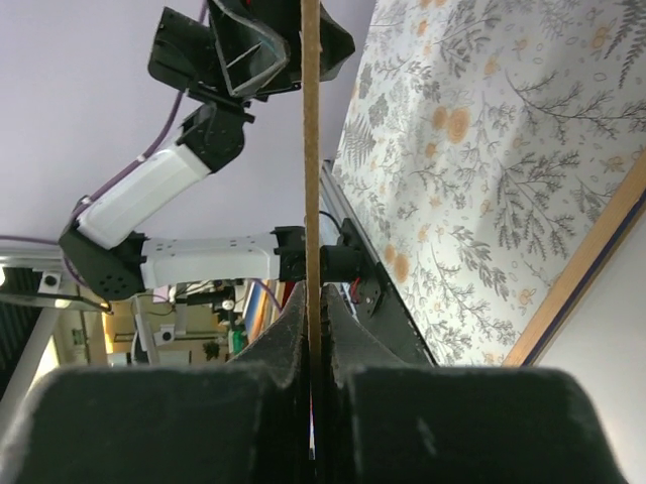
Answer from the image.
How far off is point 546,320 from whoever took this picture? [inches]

Roughly 11.8 inches from the viewpoint.

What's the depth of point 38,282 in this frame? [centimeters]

I'd estimate 84.9 centimeters.

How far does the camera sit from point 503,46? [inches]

Around 15.0 inches.

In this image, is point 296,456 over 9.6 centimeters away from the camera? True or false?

False

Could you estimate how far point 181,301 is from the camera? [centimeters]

114.9 centimeters from the camera.

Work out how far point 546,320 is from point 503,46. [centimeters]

Around 26.2 centimeters, point to point.

